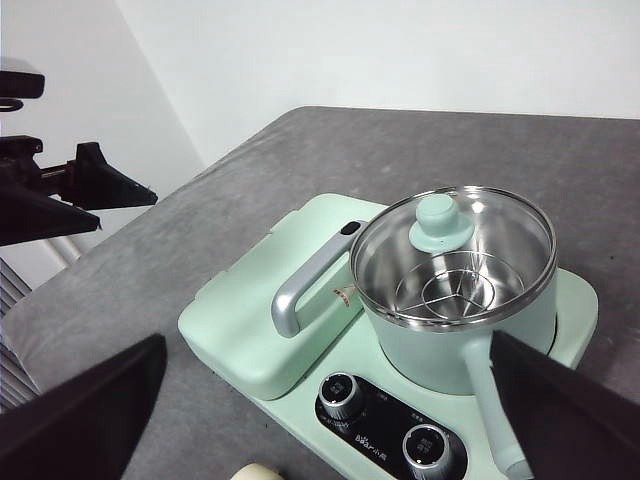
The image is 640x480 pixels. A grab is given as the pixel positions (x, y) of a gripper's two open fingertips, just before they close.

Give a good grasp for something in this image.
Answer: [[326, 364], [364, 438]]

